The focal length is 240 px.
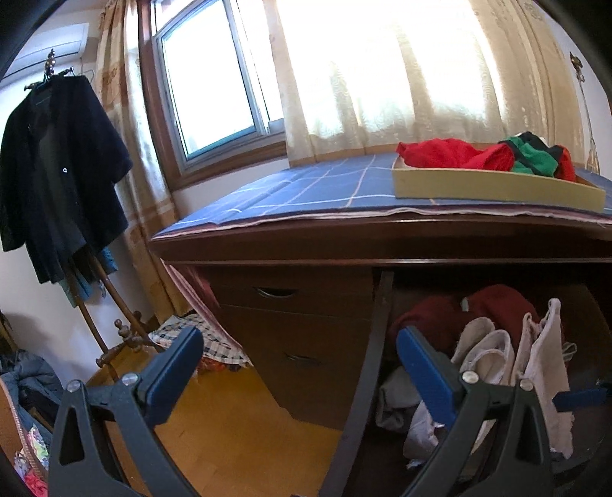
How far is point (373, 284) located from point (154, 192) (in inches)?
47.14

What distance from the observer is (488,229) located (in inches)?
6.04

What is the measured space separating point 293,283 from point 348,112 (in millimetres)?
589

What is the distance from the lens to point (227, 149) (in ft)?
3.093

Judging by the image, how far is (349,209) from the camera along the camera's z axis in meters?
0.210

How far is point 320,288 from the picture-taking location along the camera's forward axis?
308 millimetres

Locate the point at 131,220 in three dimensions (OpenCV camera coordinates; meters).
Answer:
(-0.914, -0.227, 1.026)

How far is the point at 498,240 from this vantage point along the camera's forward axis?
156 mm

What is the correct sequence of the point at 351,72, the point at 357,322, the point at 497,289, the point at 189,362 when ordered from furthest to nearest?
the point at 351,72
the point at 357,322
the point at 497,289
the point at 189,362

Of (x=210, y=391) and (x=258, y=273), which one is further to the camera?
(x=210, y=391)

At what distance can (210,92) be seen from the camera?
84.9cm

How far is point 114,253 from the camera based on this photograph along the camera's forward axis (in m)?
1.036

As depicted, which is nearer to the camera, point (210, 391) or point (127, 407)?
point (127, 407)

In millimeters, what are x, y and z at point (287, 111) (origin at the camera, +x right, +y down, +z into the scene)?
(-40, -502, 664)

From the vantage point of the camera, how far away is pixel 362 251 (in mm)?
223

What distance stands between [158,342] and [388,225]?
1053mm

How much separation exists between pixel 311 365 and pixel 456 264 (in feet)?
1.114
